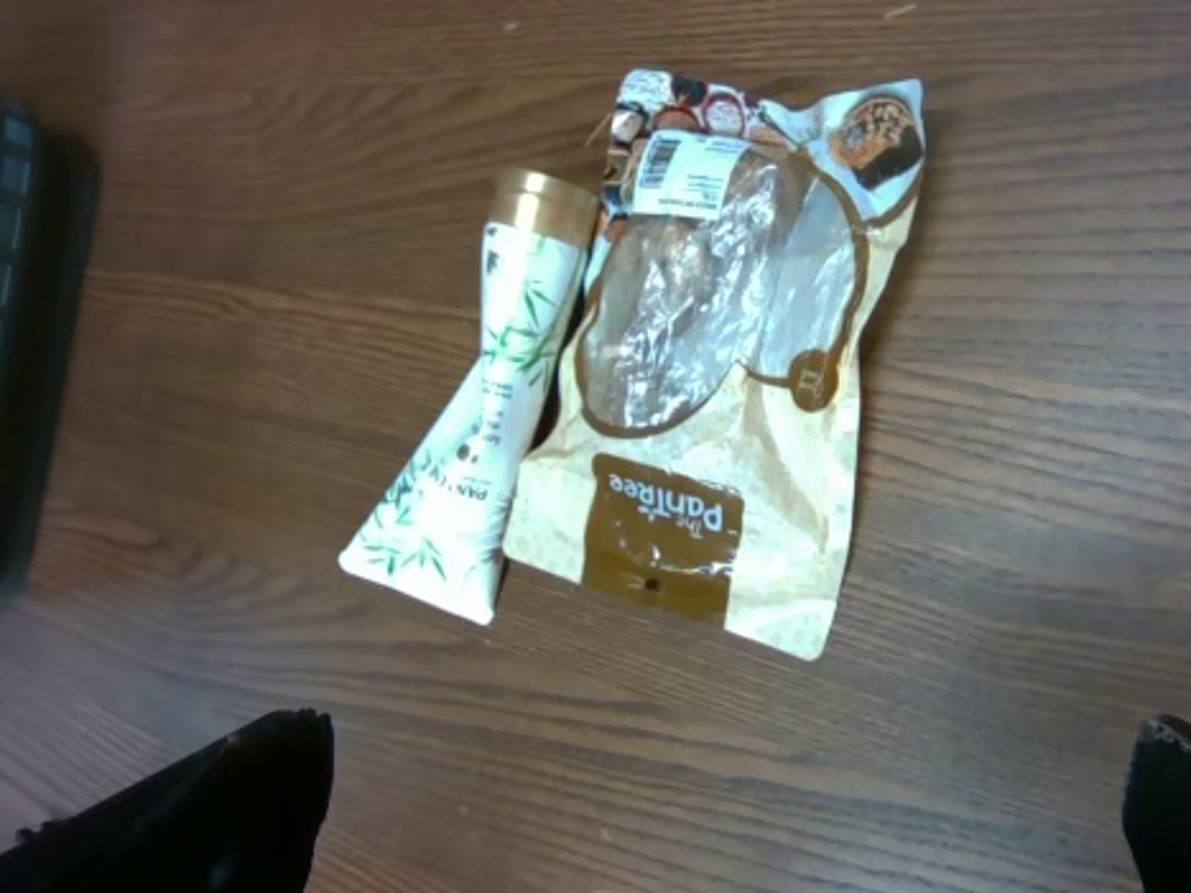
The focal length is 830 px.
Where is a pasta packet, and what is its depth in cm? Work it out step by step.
Location: (687, 475)
Endpoints: (663, 609), (773, 102)
Size in pixels = √((773 − 663)² + (609 − 102)²) = 519 px
Physical size ≈ 21.8 cm
Distance from the camera = focal length × physical size ÷ size in pixels = 830 × 21.8 ÷ 519 = 34.9 cm
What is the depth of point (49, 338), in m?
0.587
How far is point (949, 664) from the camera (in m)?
0.318
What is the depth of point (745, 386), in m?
0.335
